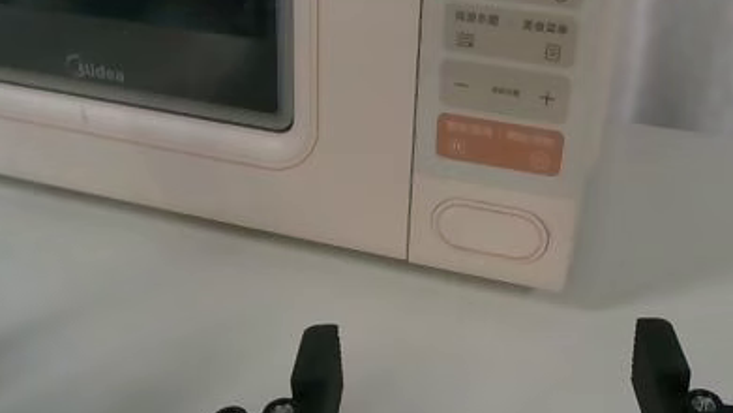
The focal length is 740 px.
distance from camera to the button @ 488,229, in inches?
The camera is 14.1 inches from the button @ 488,229.
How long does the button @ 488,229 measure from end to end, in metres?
around 0.056 metres
